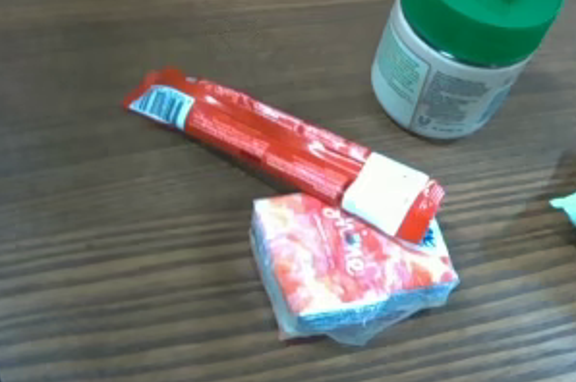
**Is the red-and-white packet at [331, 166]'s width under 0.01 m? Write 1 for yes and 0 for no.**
0

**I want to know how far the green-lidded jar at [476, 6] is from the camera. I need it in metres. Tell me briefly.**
The green-lidded jar at [476, 6] is at a depth of 0.250 m.

